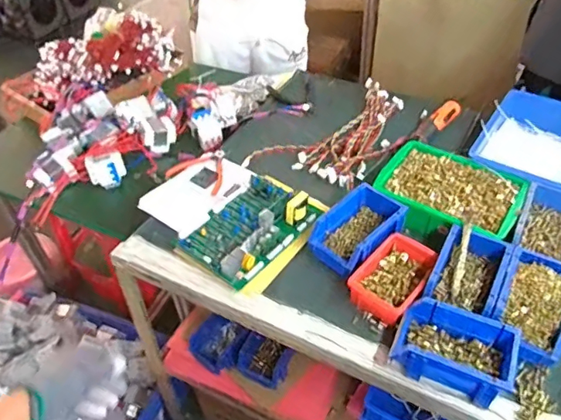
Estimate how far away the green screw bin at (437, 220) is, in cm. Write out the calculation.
Opposite edges: (377, 173), (513, 225)
Actual size ≈ 28.0 cm
Apparent size = √((513 − 377)² + (225 − 173)²) = 146 px
Focal length ≈ 480 px
Depth = focal length × actual size ÷ apparent size = 480 × 28.0 ÷ 146 = 92.1 cm
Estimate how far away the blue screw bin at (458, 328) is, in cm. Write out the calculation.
Opposite edges: (399, 328), (516, 374)
Actual size ≈ 18.2 cm
Apparent size = √((516 − 399)² + (374 − 328)²) = 126 px
Depth = focal length × actual size ÷ apparent size = 480 × 18.2 ÷ 126 = 69.3 cm
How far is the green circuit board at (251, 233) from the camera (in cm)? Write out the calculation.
Opposite edges: (281, 182), (218, 277)
Actual size ≈ 21.1 cm
Apparent size = √((281 − 218)² + (277 − 182)²) = 114 px
Depth = focal length × actual size ÷ apparent size = 480 × 21.1 ÷ 114 = 88.8 cm
